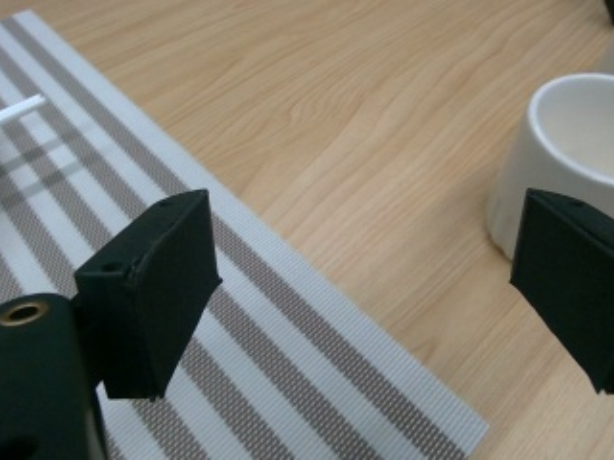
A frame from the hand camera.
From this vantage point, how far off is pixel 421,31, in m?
approx. 0.310m
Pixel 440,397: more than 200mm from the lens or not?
no
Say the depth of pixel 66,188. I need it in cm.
approx. 24.3cm
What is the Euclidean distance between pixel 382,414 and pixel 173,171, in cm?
approx. 17.1cm
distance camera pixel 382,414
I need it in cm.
approx. 15.9cm
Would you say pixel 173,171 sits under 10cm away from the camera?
no
